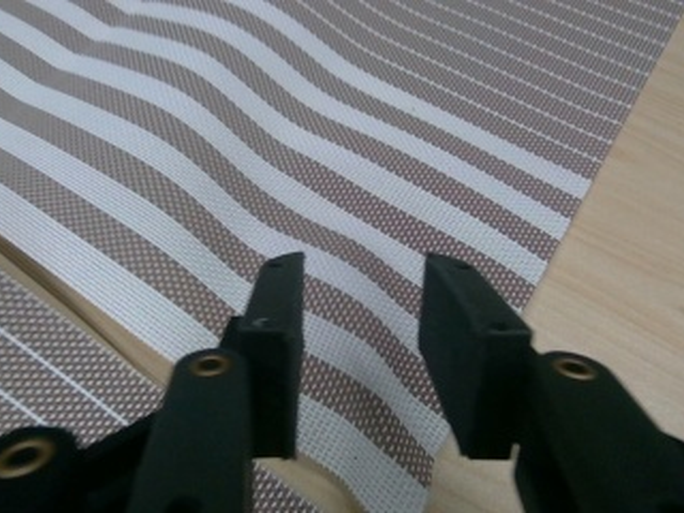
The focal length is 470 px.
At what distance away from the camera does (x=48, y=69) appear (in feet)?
0.67

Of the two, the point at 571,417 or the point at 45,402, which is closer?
the point at 571,417

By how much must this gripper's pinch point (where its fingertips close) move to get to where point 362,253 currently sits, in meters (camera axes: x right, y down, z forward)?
(0.005, -0.008, 0.062)

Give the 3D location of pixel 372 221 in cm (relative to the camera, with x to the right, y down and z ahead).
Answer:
(1.2, -1.4, 18.1)

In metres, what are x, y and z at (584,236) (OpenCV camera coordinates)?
(0.093, -0.008, 0.184)

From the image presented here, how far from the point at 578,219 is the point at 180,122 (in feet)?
0.55

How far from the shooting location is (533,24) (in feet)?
0.80

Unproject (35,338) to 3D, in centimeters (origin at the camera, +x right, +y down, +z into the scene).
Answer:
(-10.2, 2.7, 14.9)

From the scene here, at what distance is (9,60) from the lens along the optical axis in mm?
206

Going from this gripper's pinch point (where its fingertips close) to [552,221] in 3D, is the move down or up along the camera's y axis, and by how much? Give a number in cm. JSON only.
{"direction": "up", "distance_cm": 2.0}

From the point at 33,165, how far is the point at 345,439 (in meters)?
0.16

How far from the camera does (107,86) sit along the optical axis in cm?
20.1

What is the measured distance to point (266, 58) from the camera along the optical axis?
0.21m

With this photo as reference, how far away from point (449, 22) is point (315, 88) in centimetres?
8.6

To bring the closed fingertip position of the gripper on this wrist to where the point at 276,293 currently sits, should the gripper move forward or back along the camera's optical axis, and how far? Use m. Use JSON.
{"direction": "back", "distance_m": 0.027}

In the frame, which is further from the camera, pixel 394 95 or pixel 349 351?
pixel 394 95

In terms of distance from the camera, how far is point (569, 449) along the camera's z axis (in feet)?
0.19

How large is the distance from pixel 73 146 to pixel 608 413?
20.1 cm

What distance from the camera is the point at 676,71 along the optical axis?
0.766ft

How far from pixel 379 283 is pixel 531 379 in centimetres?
9.8

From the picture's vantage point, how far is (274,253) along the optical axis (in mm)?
172

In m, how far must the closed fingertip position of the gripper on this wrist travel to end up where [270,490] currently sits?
0.07

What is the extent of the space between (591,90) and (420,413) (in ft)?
0.57

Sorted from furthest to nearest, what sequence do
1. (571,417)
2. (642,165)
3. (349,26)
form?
(349,26) → (642,165) → (571,417)

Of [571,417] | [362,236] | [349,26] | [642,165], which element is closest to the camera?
[571,417]

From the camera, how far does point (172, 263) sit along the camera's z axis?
0.17m

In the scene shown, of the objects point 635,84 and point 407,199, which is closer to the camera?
point 407,199
